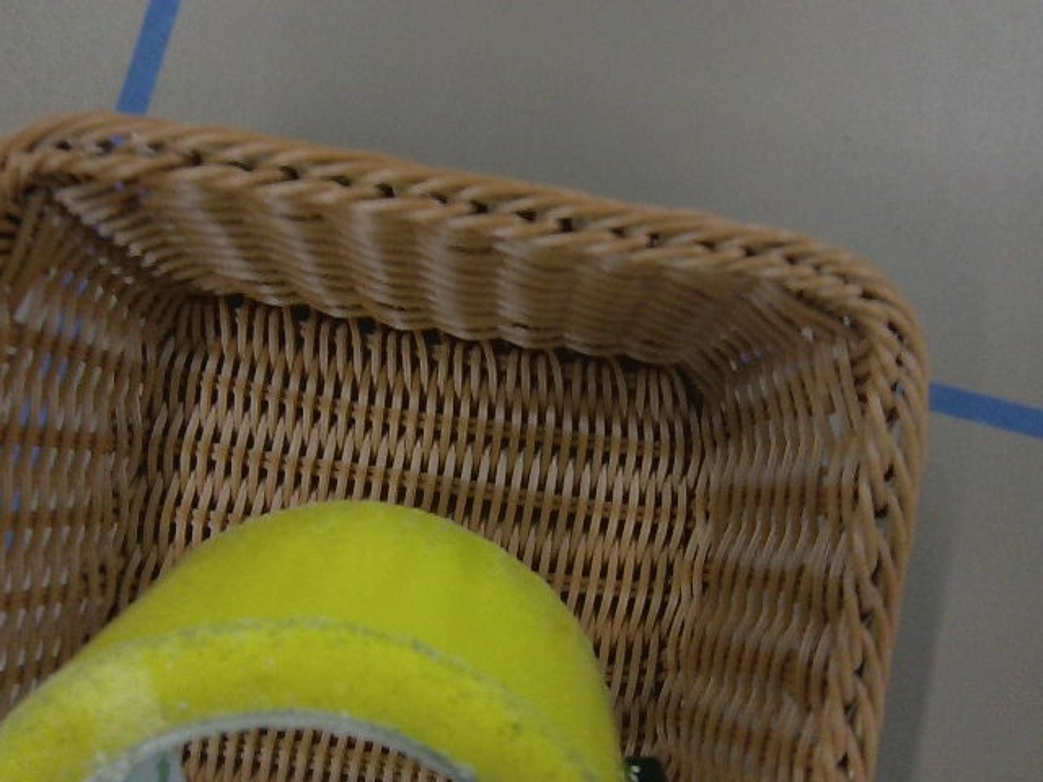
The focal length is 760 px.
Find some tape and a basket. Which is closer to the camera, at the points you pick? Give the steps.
Tape: at (370, 619), depth ≈ 9.2 cm
Basket: at (668, 403), depth ≈ 23.6 cm
Comparison: 9.2 < 23.6
Closer: tape
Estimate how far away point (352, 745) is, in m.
0.23
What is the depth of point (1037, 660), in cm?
25.7
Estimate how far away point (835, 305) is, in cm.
18.8
